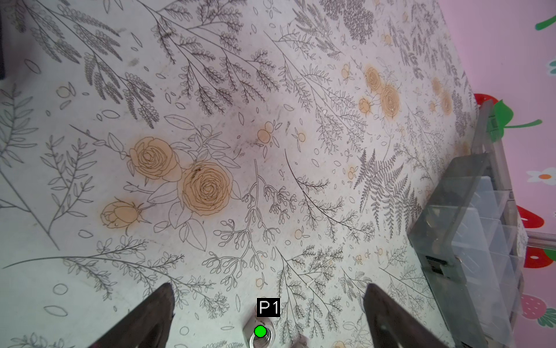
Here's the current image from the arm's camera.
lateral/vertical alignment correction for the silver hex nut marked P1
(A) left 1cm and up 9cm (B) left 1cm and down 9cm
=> B
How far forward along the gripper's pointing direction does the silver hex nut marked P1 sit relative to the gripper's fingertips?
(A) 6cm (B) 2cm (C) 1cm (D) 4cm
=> D
